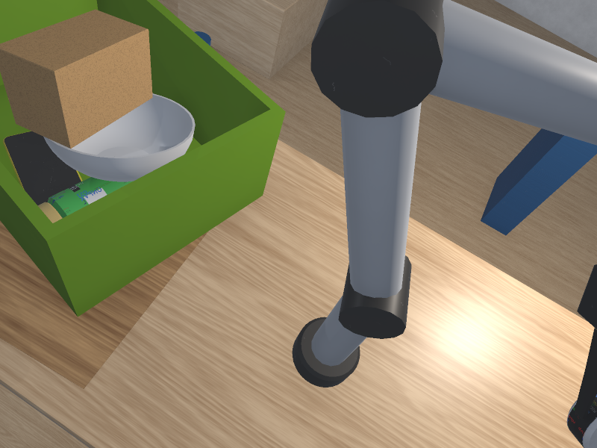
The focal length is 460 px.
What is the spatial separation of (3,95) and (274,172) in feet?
1.375

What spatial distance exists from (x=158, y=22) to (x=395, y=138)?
0.499 metres

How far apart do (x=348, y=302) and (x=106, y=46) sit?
0.358 meters

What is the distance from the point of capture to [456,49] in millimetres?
224

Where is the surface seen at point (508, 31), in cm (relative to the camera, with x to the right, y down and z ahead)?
(10.9, -10.0, 23.9)

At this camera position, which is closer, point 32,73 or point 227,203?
point 32,73

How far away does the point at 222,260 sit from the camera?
62.1 cm

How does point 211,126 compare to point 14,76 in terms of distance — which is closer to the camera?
point 14,76

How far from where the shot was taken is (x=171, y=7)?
202.4 centimetres

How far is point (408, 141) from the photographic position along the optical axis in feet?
0.866

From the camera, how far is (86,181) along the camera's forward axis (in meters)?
0.568

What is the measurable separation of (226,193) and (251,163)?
0.167 feet

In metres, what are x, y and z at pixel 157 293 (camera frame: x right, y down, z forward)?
(-0.176, 0.086, 0.575)

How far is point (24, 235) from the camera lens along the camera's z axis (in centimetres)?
48.5

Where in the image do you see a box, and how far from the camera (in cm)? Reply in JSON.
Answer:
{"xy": [77, 75], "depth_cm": 45.6}

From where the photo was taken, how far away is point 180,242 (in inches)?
23.66

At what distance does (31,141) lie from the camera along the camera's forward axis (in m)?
0.643
